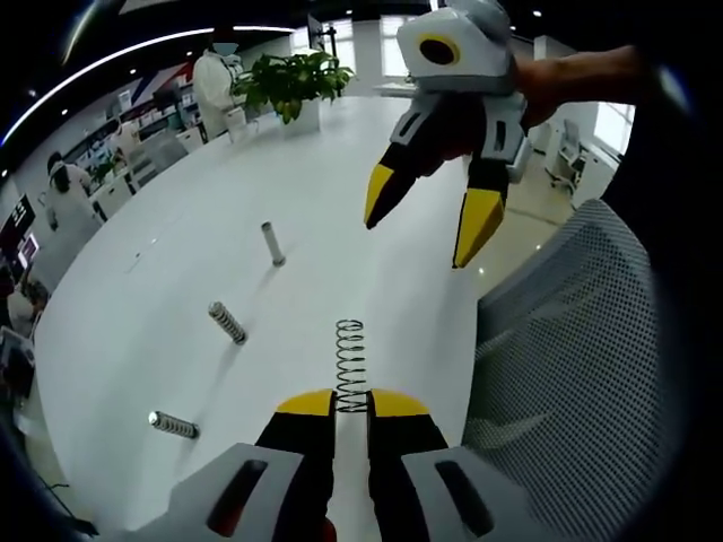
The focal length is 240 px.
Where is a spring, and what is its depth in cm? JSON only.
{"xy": [350, 364], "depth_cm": 20.2}
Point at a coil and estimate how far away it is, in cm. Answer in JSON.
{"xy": [176, 426], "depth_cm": 12.8}
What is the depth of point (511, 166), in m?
0.105
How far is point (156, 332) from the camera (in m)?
0.225
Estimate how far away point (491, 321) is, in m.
0.216
